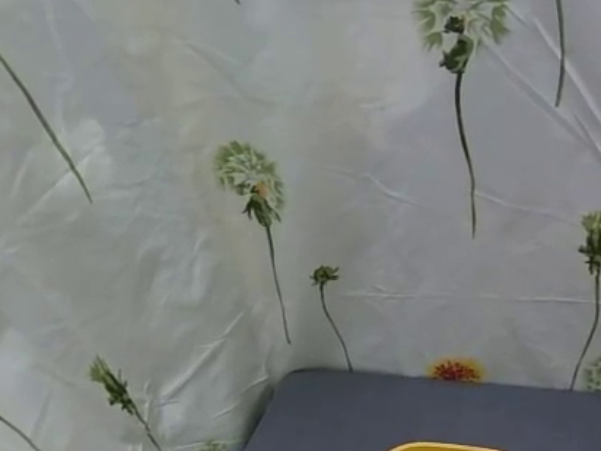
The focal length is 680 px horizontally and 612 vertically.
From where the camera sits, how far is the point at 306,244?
0.762 m

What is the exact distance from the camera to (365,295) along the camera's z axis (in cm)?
79.2

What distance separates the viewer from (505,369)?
0.783m

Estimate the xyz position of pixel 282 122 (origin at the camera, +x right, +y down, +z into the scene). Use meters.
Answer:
(-0.014, -0.103, 0.673)

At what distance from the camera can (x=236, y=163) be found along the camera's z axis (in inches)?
28.97

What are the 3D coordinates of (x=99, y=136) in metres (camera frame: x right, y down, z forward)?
(-0.167, -0.080, 0.651)

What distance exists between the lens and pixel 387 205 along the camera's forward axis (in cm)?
70.5

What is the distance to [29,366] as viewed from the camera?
0.561 meters

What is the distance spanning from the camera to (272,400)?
87.9 centimetres

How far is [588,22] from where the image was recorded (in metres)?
0.536

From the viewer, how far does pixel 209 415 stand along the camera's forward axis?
0.784 metres

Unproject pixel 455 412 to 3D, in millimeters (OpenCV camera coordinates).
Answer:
(184, 248, 783)
